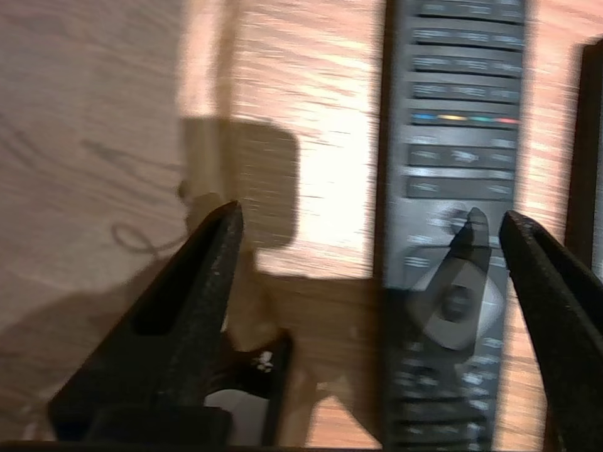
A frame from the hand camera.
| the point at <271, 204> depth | 15 cm |
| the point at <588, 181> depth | 14 cm |
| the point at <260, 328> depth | 16 cm |
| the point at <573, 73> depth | 15 cm |
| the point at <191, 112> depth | 14 cm |
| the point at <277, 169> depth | 15 cm |
